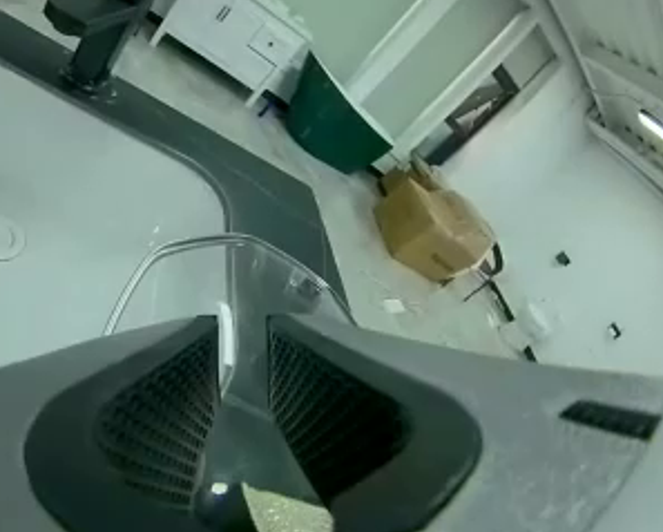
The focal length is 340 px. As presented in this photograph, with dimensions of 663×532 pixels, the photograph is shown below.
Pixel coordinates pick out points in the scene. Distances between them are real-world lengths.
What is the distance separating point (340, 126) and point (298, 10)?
1.186 meters

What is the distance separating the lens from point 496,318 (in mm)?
4345

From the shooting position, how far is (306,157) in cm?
285.1

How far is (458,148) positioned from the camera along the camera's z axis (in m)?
4.256

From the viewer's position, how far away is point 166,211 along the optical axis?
35.7 centimetres

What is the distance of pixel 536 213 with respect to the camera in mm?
5000

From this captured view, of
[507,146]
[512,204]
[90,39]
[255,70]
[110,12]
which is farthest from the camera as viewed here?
[512,204]

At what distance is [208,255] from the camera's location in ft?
1.058

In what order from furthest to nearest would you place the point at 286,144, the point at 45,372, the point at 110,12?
the point at 286,144, the point at 110,12, the point at 45,372

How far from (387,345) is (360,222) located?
2.854 metres

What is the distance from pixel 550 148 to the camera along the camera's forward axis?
4.408 metres

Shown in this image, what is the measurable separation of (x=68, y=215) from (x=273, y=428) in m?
0.311

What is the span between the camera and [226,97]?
7.694ft

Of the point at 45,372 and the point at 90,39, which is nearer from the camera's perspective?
the point at 45,372

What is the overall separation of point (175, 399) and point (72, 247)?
13.45 inches

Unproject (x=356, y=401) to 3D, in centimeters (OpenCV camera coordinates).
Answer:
(0.6, 3.3, 8.5)

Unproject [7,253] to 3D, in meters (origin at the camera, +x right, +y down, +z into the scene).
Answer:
(-0.344, 0.014, 0.270)

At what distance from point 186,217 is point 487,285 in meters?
4.907

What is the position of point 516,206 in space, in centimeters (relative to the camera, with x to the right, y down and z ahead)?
(284.2, -75.0, 506.3)

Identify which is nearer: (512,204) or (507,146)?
(507,146)

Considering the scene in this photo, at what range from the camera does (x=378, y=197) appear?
3.621 metres

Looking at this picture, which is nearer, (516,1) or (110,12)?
(110,12)

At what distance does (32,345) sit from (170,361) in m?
0.311
